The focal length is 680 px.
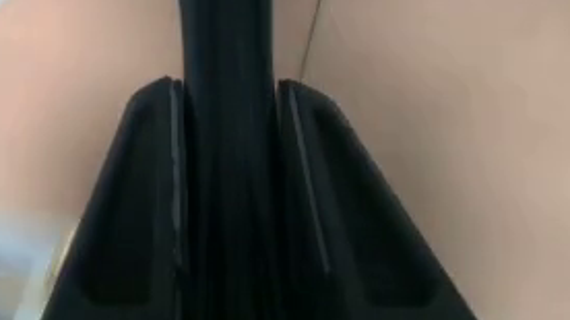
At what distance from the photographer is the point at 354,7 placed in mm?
236

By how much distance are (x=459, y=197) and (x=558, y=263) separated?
32mm

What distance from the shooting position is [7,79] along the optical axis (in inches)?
8.35

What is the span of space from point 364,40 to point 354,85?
18 mm

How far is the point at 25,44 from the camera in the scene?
21.7 centimetres

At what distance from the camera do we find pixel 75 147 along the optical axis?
206mm

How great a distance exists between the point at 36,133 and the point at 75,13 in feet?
0.151

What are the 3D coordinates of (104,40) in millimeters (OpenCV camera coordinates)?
(-61, -41, 221)

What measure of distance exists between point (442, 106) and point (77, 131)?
11.6cm

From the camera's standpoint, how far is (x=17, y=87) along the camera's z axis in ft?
0.694

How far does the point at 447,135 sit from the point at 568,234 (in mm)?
44

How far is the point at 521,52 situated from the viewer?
23.5 cm

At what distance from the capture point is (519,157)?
219 mm

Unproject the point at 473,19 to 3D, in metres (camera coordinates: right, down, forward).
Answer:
(0.063, -0.048, 0.239)

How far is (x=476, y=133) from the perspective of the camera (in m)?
0.221

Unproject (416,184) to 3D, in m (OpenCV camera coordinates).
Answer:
(0.038, 0.007, 0.212)

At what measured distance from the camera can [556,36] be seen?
0.239 metres
